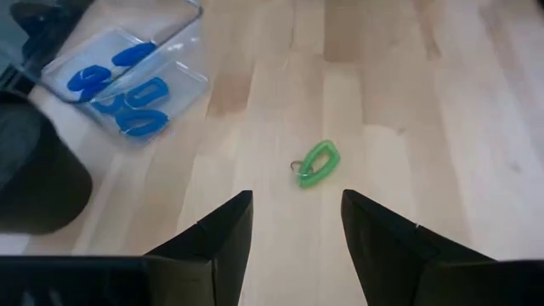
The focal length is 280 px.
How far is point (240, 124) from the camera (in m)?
0.345
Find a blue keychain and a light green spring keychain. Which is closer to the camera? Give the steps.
Blue keychain: at (131, 55), depth ≈ 37.7 cm
Light green spring keychain: at (310, 177), depth ≈ 30.3 cm
Comparison: 30.3 < 37.7
Answer: light green spring keychain
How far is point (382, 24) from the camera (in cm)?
42.5
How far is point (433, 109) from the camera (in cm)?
34.4
